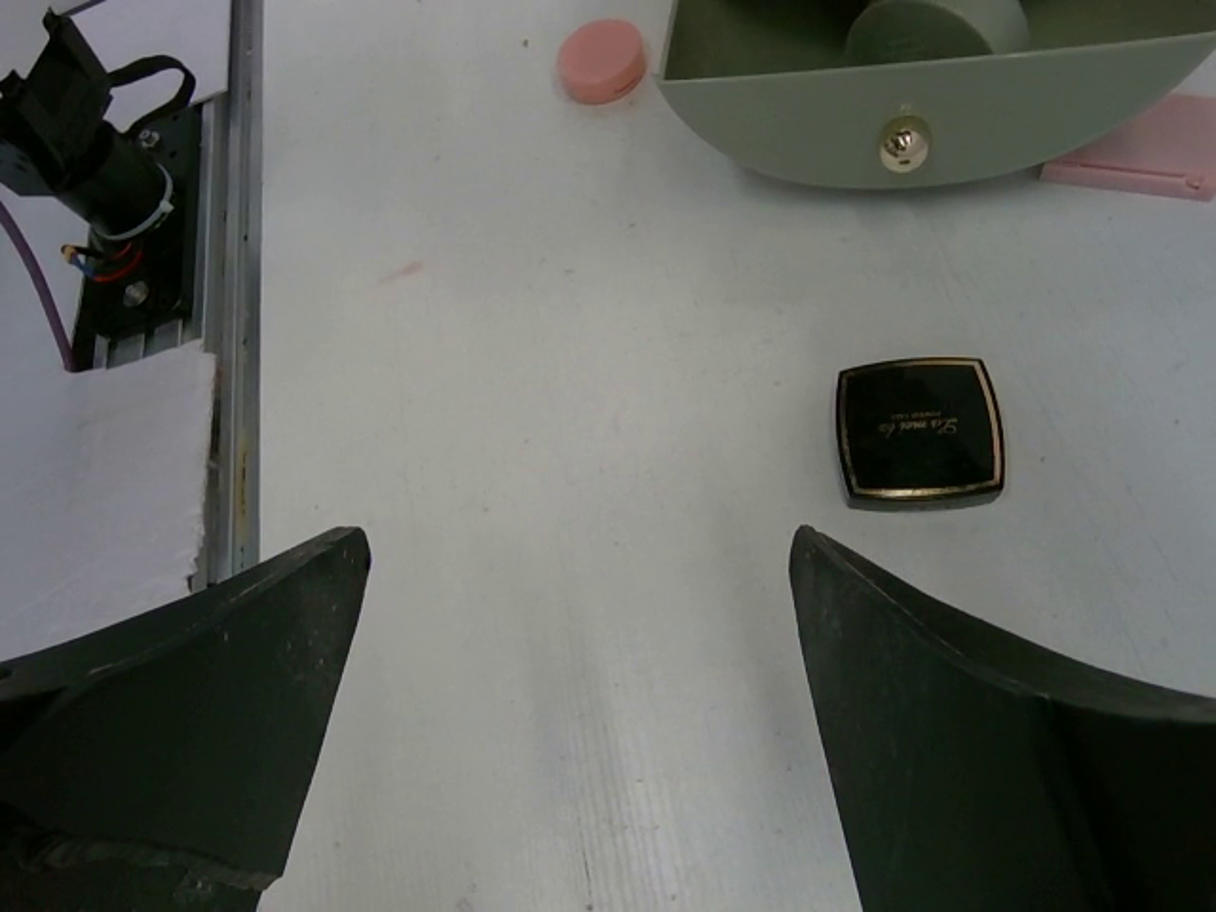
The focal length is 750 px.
Query: Measure the width of the black-gold square compact from the image. [centimetres] Leave out the unit.
Result: 6.6
Query: Give the depth of the black-gold square compact relative to the camera. [centimetres] Leave out the unit.
Result: 32.0
